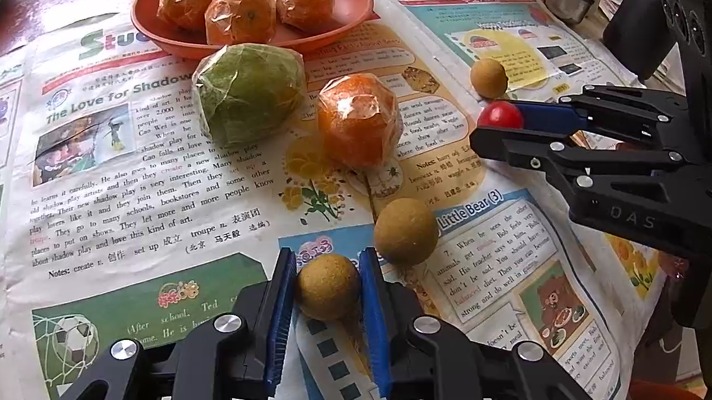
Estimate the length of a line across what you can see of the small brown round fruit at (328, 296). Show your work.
Physical size ≈ 2.3 cm
Endpoints: (328, 253), (328, 321)
Size in pixels = 321 - 253 = 68 px
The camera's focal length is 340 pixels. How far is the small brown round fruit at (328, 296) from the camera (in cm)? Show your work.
Distance from the camera = focal length * physical size / size in pixels = 340 * 2.3 / 68 = 11.5 cm
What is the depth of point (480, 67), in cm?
19.4
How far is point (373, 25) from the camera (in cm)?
23.1
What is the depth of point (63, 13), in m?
0.21
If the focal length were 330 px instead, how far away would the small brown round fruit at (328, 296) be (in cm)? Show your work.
Distance from the camera = focal length * physical size / size in pixels = 330 * 2.3 / 68 = 11.2 cm
